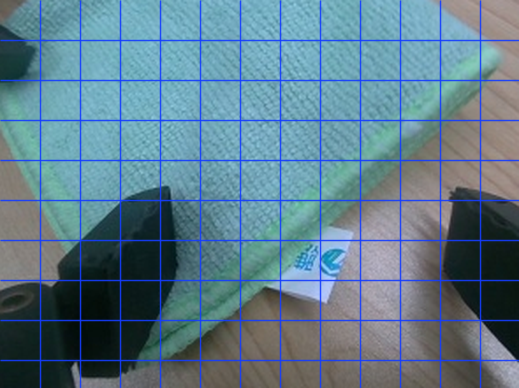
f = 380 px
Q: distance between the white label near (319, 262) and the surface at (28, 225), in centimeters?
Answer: Around 9.0cm
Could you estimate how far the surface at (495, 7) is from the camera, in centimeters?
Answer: Around 13.4cm
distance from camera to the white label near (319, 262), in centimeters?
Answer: Around 8.7cm
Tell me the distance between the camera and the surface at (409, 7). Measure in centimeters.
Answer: Around 8.9cm
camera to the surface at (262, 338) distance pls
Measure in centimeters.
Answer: Around 10.0cm
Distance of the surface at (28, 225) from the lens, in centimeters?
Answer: Around 12.0cm
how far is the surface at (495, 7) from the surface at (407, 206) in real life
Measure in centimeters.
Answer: Around 8.7cm
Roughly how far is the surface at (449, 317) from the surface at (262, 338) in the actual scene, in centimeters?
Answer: Around 4.8cm
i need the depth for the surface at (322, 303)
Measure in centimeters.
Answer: Around 10.1cm
